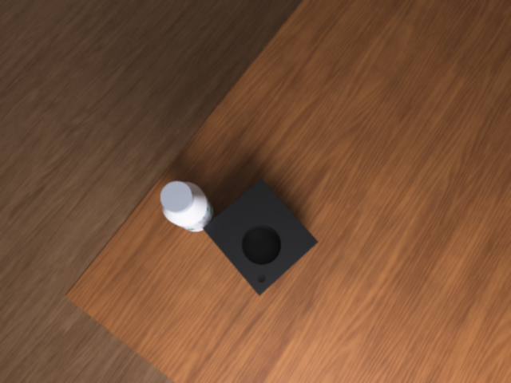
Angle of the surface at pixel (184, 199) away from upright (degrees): 90°
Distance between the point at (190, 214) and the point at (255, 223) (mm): 87 mm
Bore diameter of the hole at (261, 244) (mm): 46 mm
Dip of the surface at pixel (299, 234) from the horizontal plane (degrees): 0°
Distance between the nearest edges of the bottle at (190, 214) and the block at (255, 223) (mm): 4 mm
